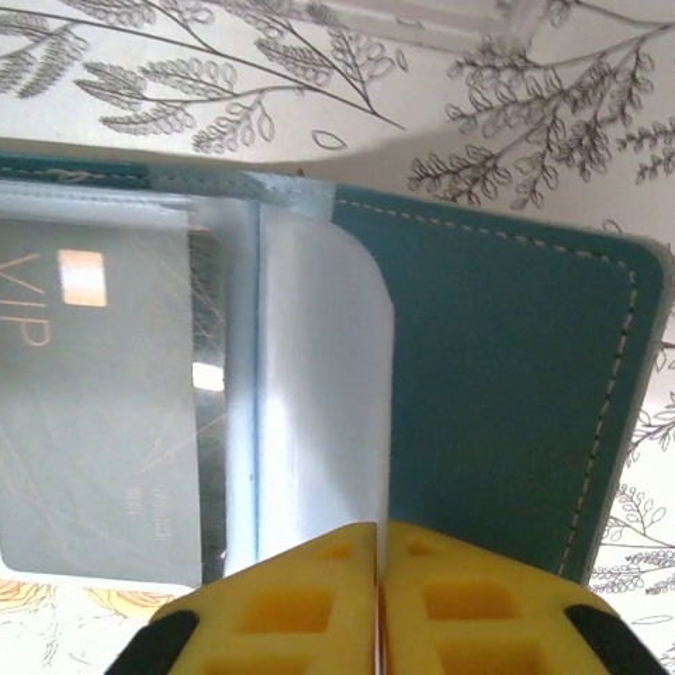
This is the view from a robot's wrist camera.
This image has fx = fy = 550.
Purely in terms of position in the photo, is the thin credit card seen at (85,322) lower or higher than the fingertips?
The thin credit card seen at (85,322) is higher in the photo.
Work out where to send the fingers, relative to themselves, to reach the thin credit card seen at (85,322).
Move the gripper 5.5 cm to the left, 3.1 cm up and 2.5 cm forward.
